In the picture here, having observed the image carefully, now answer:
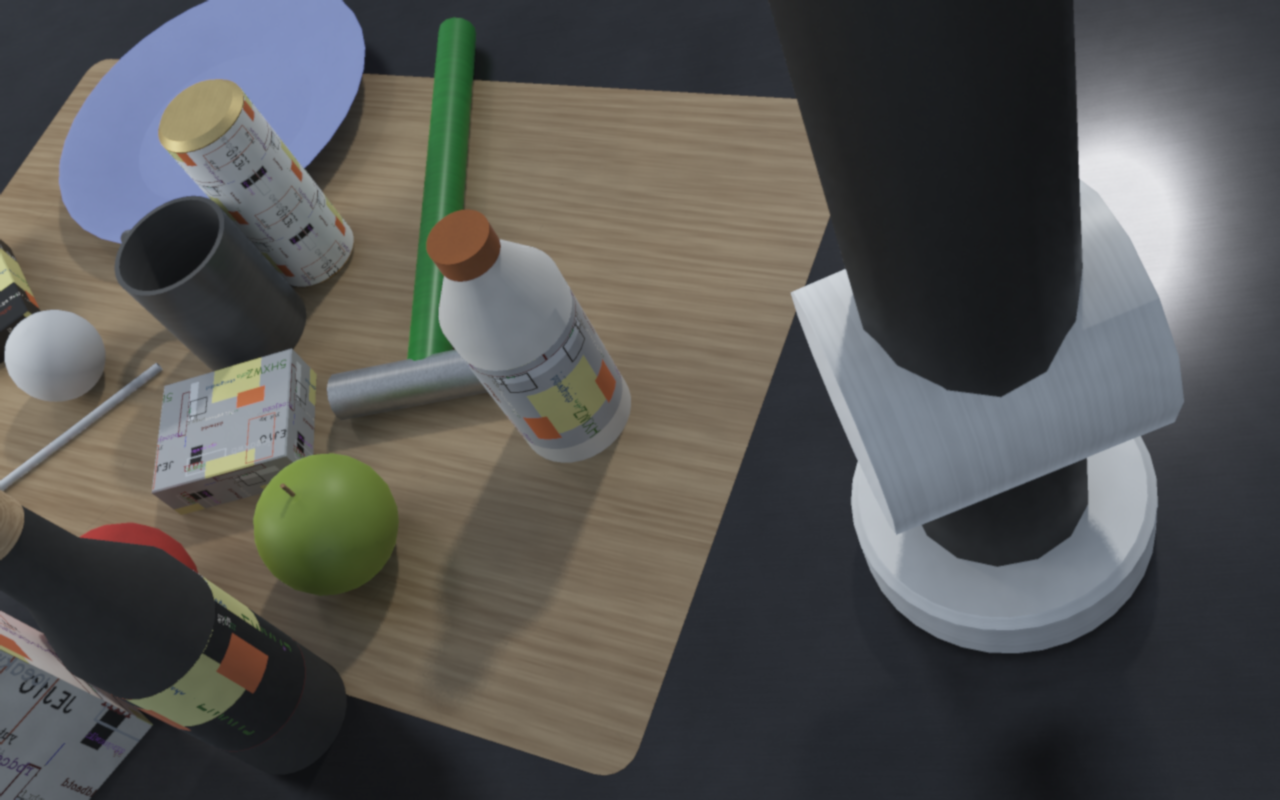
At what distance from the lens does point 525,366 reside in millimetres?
592

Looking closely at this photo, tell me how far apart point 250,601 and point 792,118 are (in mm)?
408

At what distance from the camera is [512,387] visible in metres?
0.61

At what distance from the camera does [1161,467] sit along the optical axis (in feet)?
1.87

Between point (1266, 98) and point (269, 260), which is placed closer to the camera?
point (1266, 98)

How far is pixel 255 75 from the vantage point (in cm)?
91.9

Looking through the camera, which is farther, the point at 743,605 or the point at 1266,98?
the point at 1266,98

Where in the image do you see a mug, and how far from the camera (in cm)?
(217, 295), 71.3 cm

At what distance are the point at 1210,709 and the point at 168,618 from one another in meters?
0.42

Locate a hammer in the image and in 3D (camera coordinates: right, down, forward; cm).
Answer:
(441, 197), at (-11.9, -12.1, 76.4)

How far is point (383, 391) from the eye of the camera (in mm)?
701

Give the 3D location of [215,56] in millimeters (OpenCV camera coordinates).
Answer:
(-313, -254, 942)

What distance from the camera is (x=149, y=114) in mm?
931

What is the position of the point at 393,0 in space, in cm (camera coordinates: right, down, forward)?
(-17.8, -28.9, 92.2)

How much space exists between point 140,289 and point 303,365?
0.10 m

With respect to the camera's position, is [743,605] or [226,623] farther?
[743,605]

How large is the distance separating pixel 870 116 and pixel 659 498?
0.35 meters

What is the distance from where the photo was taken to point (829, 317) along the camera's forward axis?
43.5 centimetres

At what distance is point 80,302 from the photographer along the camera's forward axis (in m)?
0.85
